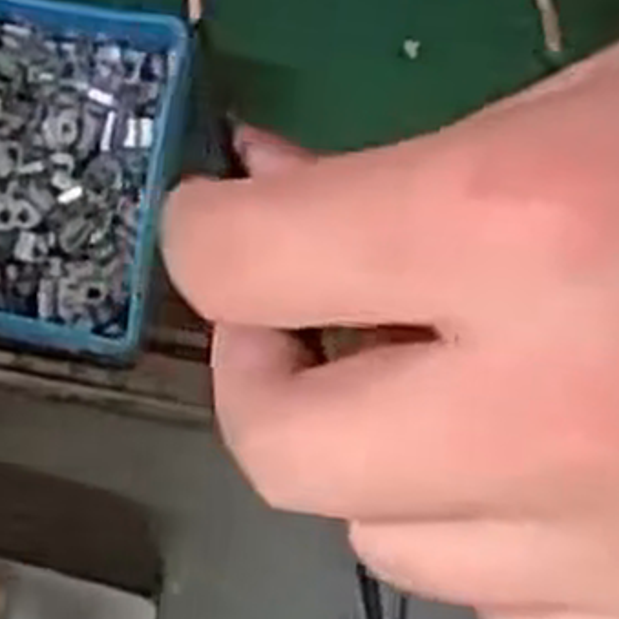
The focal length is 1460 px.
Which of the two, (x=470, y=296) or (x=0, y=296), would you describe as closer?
(x=470, y=296)

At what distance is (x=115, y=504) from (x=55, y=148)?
7.9 centimetres

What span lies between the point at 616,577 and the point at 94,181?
167 millimetres

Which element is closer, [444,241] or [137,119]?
[444,241]

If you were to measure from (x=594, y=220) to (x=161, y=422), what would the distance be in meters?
0.150

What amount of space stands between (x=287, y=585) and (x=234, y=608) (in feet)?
0.036

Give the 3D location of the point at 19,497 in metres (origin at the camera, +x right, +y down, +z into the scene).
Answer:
(-0.057, 0.037, 0.280)

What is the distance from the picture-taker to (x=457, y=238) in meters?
0.162

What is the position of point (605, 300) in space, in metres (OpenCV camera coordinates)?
(0.031, -0.001, 0.156)

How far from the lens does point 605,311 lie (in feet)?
0.512

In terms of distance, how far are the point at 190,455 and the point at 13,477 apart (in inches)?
1.38

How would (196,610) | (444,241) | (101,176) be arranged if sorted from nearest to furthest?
1. (444,241)
2. (196,610)
3. (101,176)

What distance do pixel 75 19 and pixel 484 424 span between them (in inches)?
6.81

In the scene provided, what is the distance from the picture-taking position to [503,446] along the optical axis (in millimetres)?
170

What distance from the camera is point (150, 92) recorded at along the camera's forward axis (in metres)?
0.309

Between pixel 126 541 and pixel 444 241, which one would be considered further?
pixel 126 541

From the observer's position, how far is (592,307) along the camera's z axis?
15.7 cm

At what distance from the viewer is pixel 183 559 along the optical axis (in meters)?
0.279

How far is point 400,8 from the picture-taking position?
1.061 ft

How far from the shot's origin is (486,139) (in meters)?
0.164

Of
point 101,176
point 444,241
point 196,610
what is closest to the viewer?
point 444,241

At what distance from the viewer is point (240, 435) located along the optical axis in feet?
0.649

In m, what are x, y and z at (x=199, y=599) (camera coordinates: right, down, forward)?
(-0.021, 0.056, 0.278)
